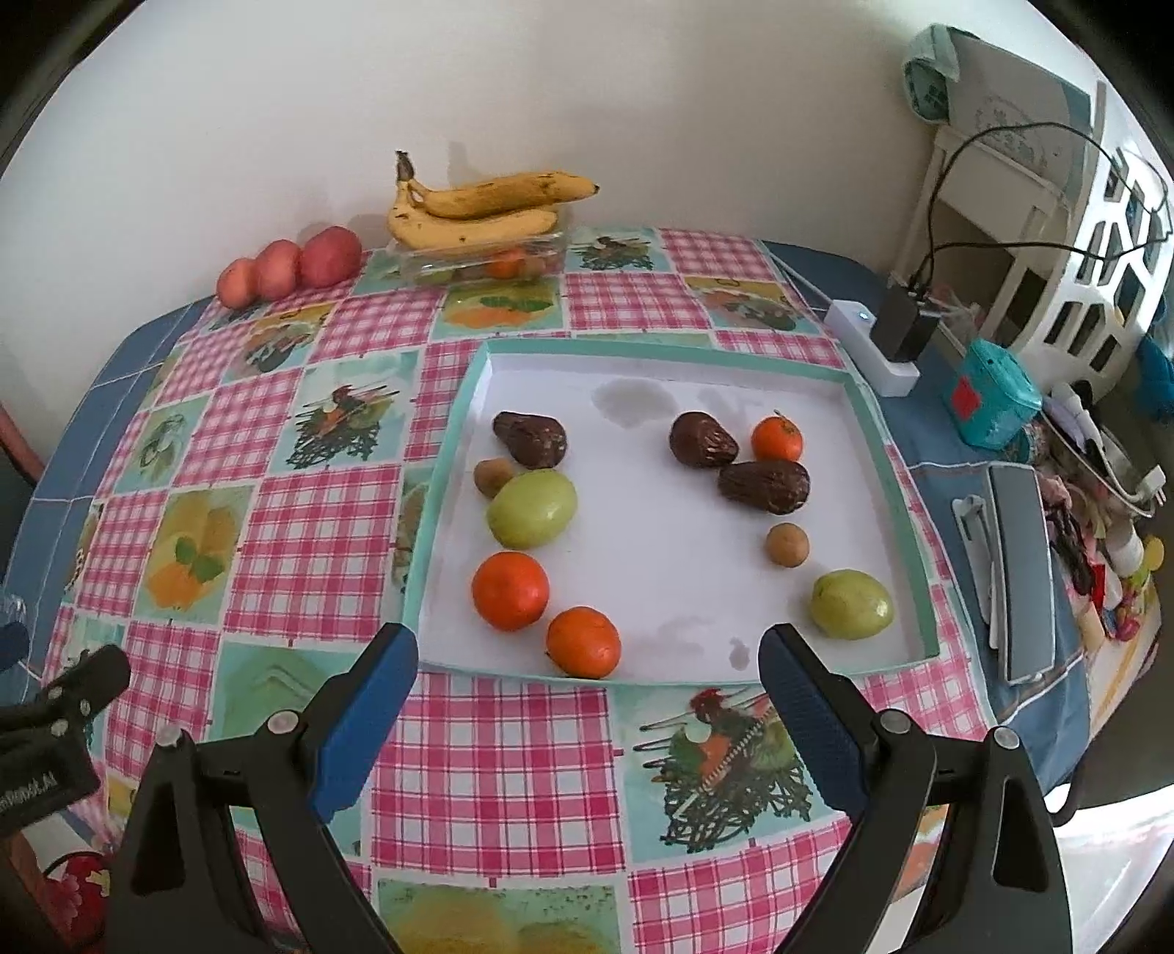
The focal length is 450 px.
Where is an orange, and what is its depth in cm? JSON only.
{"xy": [511, 588], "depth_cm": 20.6}
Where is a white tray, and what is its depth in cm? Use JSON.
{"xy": [658, 551], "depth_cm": 25.1}
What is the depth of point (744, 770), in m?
0.18
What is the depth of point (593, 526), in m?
0.26
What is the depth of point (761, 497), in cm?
24.7
